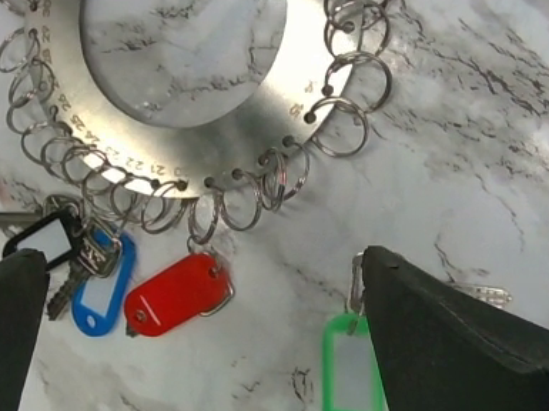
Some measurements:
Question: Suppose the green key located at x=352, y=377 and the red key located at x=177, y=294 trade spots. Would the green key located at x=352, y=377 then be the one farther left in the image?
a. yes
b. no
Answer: a

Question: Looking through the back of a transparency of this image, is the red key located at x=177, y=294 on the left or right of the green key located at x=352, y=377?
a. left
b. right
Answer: b

